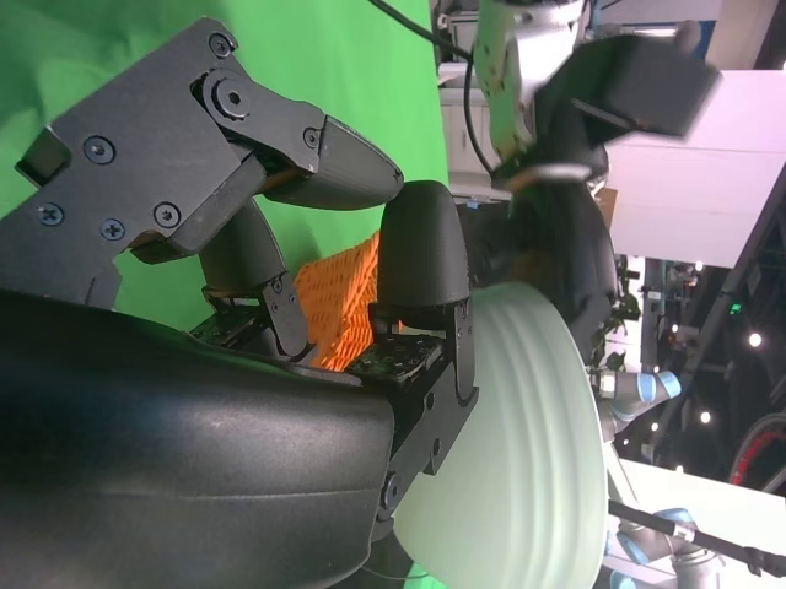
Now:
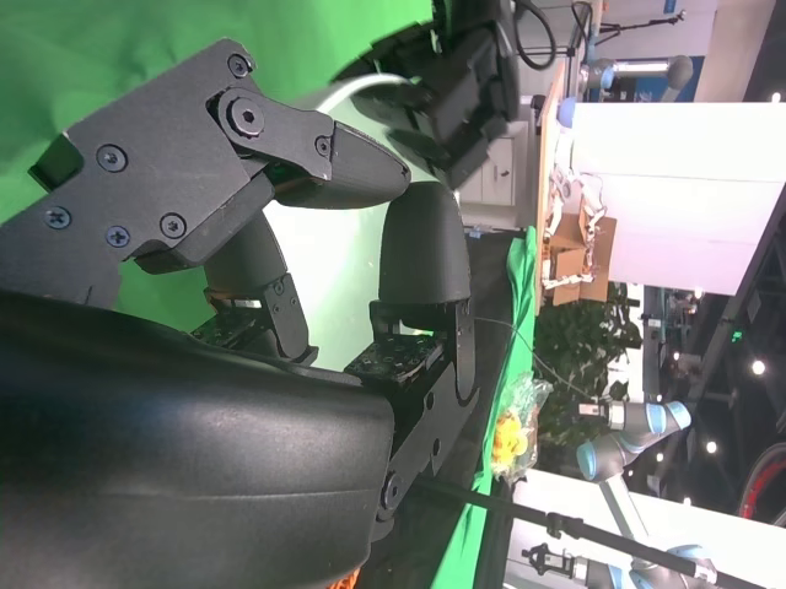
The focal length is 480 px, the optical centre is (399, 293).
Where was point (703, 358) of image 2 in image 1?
[701, 331]
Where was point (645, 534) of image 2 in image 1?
[633, 498]
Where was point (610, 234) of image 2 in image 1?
[611, 206]
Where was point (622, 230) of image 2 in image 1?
[622, 201]
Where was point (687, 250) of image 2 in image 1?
[687, 222]
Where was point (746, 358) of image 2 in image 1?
[743, 331]
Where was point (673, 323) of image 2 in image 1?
[673, 295]
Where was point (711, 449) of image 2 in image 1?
[705, 419]
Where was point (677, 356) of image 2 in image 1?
[675, 328]
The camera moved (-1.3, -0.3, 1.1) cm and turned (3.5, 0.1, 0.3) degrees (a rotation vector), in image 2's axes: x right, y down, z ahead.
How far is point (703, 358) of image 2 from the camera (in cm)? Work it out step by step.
Match in image 1: (701, 331)
Lens distortion: small
With the camera's turn undone = (701, 331) rotated by (-3.5, -0.1, -0.3) degrees = (702, 359)
Parallax in x = 702 - 703 = -1 px, too small to triangulate
Estimated depth ≈ 583.1 cm
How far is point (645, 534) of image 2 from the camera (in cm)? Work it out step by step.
Match in image 1: (633, 498)
Lens distortion: small
With the camera's turn undone = (633, 498) rotated by (-3.5, -0.1, -0.3) degrees = (640, 532)
Parallax in x = 640 - 645 = -5 px, too small to triangulate
Estimated depth ≈ 153.2 cm
